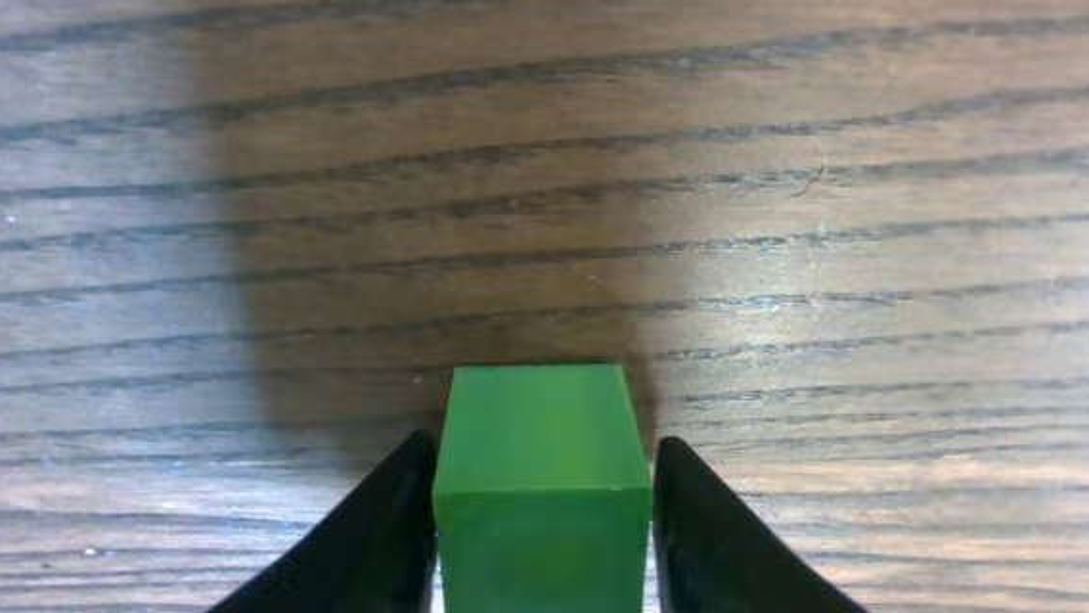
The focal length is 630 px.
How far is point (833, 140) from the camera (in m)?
0.09
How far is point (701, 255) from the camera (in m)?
0.10
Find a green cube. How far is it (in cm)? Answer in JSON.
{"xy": [542, 479], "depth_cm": 7.6}
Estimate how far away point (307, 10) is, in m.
0.08
